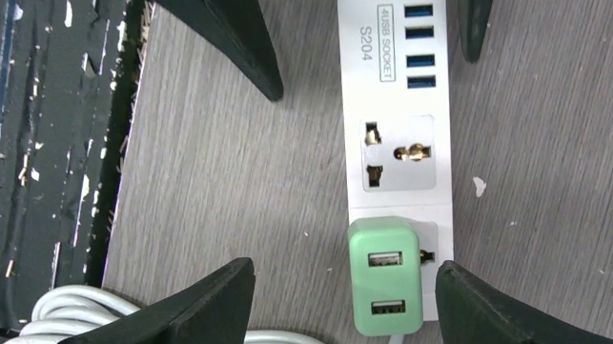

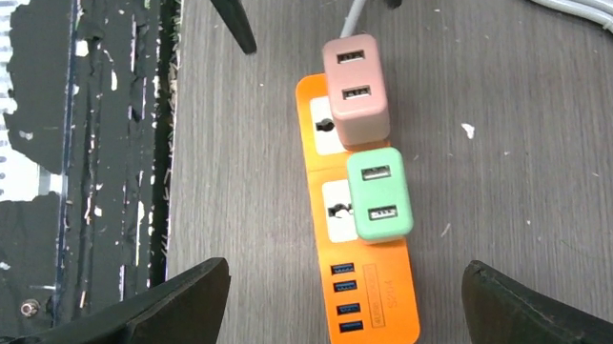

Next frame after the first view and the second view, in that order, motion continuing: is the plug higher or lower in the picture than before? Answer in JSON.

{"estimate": "higher"}

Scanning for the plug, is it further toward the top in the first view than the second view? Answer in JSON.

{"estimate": "no"}

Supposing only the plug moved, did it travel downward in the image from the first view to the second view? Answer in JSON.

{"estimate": "no"}

